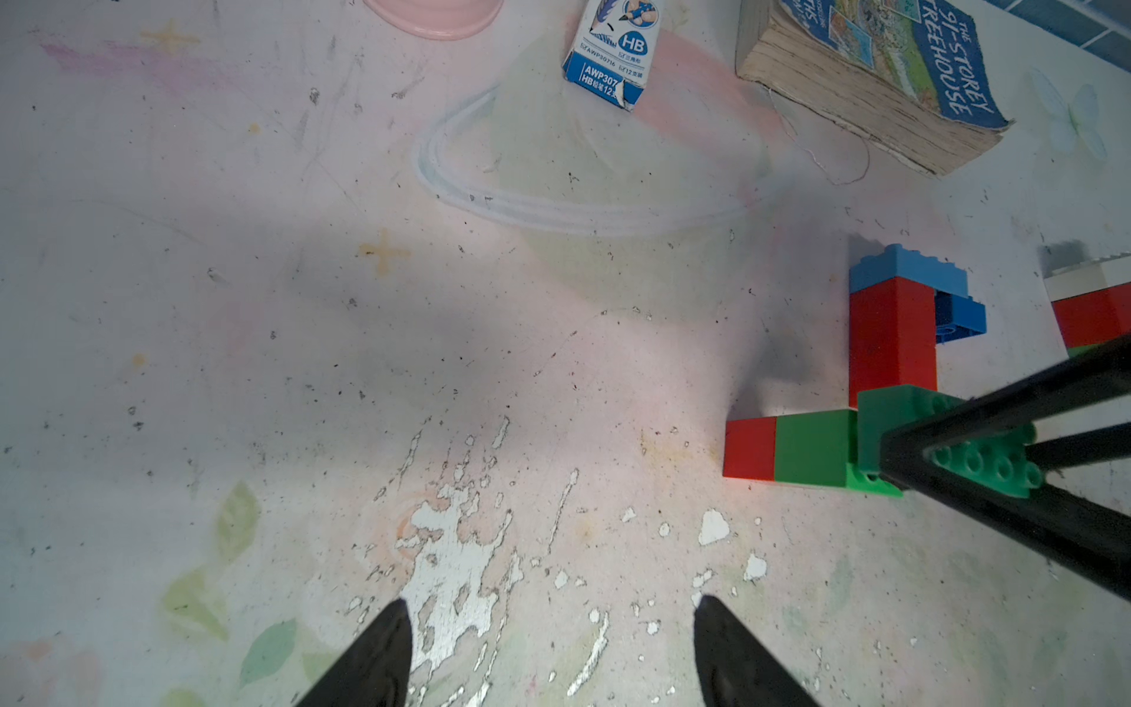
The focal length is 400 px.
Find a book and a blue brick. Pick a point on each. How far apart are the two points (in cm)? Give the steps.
Book: pixel (877, 62), depth ~ 27.0 cm
Blue brick: pixel (905, 263), depth ~ 25.6 cm
Difference in the image plane ~ 13.2 cm
Depth difference = 27.0 - 25.6 = 1.4 cm
Distance = sqrt(difference in the image plane**2 + depth difference**2) = sqrt(13.2**2 + 1.4**2) = 13.3 cm
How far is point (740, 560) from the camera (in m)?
0.231
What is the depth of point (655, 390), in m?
0.233
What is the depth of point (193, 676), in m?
0.163
